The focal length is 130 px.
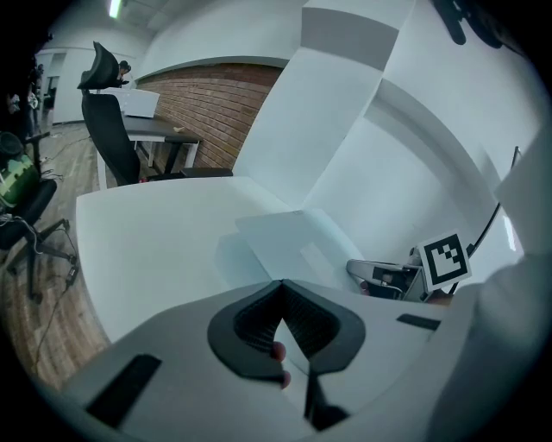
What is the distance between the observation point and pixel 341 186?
0.633 m

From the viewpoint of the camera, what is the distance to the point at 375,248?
0.637 m

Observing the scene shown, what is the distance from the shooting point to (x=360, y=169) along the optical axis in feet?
1.870

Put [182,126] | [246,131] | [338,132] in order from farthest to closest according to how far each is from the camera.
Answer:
[182,126]
[246,131]
[338,132]

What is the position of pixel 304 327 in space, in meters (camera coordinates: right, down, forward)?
(0.019, 0.077, 0.076)

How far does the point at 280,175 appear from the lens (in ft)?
1.819

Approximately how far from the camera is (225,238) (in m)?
0.249

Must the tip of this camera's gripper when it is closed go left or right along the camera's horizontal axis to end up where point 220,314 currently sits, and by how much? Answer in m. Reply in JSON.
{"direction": "left", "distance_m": 0.039}

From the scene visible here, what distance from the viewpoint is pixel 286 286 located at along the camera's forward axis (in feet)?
0.310

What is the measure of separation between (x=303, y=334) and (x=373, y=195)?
72.0 cm

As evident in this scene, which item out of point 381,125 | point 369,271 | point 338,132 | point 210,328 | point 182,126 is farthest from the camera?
point 182,126

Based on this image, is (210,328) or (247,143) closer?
(210,328)

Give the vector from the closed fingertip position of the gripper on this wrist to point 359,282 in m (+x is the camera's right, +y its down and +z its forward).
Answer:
(0.153, 0.071, 0.107)

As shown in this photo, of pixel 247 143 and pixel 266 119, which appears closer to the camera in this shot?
pixel 266 119

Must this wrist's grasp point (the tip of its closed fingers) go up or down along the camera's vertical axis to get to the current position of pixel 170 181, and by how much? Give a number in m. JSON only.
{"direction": "up", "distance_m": 0.155}

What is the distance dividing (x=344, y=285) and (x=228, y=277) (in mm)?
203

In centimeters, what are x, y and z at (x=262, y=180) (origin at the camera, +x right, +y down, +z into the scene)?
(-7.1, -18.3, 59.6)

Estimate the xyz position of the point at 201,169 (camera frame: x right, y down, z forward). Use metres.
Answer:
(-0.334, -0.219, 0.502)

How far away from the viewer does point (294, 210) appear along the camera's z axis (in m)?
0.570

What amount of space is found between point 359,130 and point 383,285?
0.703 meters

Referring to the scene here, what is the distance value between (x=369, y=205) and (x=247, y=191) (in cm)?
60.7

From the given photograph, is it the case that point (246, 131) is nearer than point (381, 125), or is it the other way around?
point (381, 125)

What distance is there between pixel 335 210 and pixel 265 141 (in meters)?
0.505

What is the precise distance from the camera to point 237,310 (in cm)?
6.2

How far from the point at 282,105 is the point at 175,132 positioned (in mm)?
846

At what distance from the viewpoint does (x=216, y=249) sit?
0.219 metres

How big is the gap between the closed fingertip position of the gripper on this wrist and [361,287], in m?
0.191
